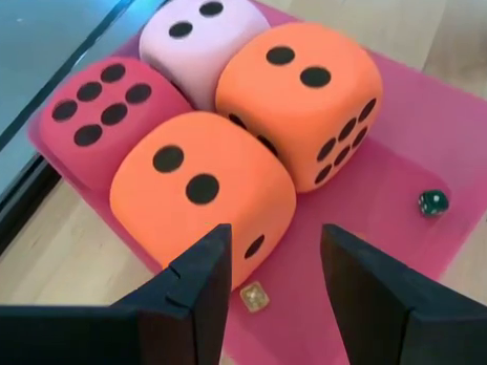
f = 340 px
TCP lateral offset to the translucent red tray at column 470, row 145: Right by 6in
the translucent red tray at column 470, row 145 approach depth from the jaw tips: 6in
